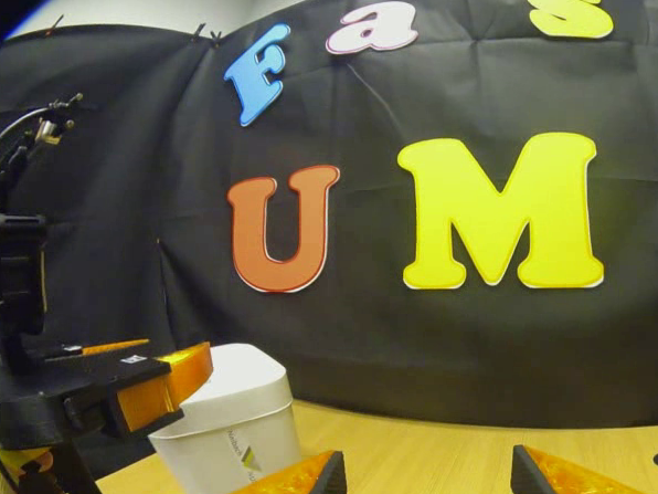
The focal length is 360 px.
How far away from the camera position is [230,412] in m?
0.36

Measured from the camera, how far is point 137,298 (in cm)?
86.5

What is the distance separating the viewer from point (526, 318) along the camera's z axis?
52.1 centimetres

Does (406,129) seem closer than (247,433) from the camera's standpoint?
No

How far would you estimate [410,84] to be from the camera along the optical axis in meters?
0.68

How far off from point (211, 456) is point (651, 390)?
73.7cm

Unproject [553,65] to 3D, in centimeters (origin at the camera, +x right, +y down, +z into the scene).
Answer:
(39.2, -43.5, 50.8)

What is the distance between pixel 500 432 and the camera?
0.56 m

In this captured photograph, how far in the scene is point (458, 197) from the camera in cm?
59.7

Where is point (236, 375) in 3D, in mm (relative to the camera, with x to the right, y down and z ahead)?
(-129, 179, 423)

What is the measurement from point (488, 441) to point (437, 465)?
12.9cm

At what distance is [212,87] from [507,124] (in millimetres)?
898

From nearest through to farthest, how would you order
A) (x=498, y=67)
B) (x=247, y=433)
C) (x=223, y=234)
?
(x=247, y=433), (x=498, y=67), (x=223, y=234)

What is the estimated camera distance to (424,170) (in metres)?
0.64

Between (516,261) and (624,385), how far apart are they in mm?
345

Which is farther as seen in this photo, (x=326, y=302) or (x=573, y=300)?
(x=326, y=302)

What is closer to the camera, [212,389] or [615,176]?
[212,389]

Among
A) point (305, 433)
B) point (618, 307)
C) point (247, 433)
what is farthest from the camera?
point (305, 433)

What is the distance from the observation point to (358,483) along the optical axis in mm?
480

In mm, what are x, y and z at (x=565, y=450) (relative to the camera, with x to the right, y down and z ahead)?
(412, 421, 433)

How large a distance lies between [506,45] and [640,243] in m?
0.53

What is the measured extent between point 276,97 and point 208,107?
274 millimetres

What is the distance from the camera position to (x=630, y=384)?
1.354ft
